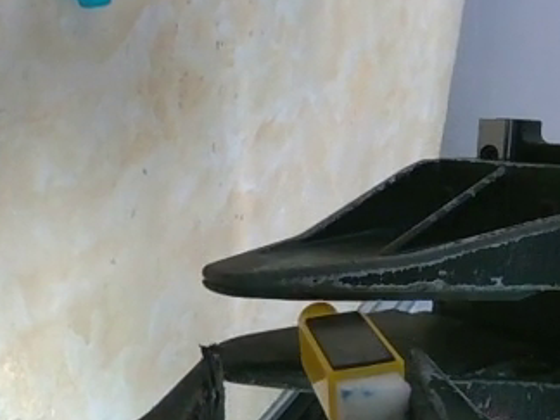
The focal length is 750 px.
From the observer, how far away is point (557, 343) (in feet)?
0.572

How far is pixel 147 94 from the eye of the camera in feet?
0.859

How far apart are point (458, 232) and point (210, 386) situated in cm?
7.3

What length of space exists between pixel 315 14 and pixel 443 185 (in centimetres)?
20.0

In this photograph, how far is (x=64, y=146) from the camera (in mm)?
231

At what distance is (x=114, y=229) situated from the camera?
10.35 inches

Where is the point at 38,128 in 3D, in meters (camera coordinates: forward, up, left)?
(0.220, 0.023, 0.069)

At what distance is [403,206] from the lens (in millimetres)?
184

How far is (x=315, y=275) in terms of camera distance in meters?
0.147

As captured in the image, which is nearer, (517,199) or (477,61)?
(517,199)

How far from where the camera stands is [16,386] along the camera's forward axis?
23.6 centimetres

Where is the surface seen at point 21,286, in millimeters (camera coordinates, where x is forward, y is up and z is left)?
(228, -23, 78)

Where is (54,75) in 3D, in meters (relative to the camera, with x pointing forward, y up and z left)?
(0.221, 0.038, 0.064)

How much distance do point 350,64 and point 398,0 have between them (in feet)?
0.238

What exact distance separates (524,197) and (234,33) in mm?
165

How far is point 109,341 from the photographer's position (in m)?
0.276

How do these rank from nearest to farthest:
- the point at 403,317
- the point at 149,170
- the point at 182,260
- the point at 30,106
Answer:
the point at 403,317
the point at 30,106
the point at 149,170
the point at 182,260

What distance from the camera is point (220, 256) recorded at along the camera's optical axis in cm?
33.6

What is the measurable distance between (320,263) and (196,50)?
6.04 inches

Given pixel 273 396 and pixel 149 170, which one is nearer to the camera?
pixel 149 170

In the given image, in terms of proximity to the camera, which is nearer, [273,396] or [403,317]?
[403,317]

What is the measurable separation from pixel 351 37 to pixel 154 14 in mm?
175

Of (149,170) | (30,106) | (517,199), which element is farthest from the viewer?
(149,170)
